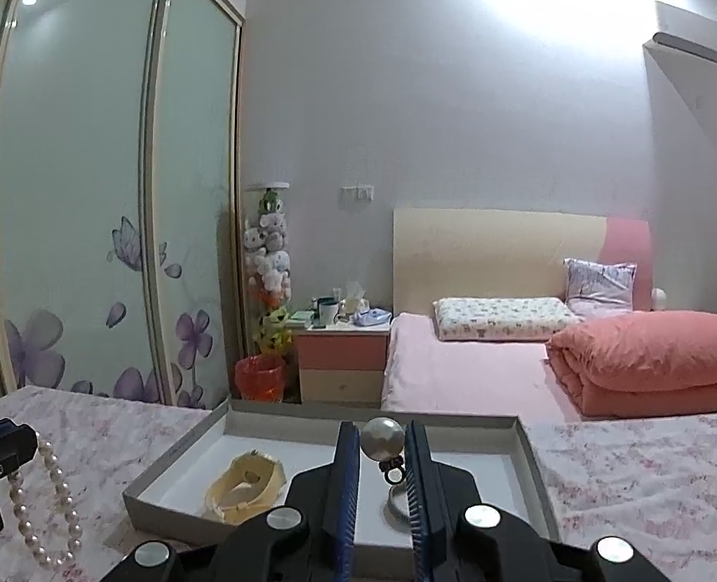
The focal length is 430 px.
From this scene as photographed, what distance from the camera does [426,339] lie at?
1.878 metres

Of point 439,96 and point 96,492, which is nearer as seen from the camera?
point 96,492

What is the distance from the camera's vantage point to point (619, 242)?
2.092 meters

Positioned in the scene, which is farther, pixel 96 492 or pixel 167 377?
pixel 167 377

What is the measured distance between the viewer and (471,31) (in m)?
2.112

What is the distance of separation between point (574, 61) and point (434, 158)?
3.539ft

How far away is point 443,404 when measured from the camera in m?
1.249

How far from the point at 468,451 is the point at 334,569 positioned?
382mm

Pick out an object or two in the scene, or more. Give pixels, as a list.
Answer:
- pearl strand [47,505]
- pearl ring [382,440]

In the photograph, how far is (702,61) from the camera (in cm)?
189.5

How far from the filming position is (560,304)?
2.026 m

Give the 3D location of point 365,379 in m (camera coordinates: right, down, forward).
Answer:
(0.034, 0.425, 2.072)

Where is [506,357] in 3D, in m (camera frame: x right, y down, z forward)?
(0.584, 0.259, 1.624)

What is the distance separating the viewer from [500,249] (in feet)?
7.207

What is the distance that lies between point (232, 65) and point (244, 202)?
0.843 meters

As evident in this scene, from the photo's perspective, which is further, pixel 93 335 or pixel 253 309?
pixel 253 309

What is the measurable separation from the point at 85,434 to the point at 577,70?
8.896 ft

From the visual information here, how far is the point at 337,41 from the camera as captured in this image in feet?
7.269
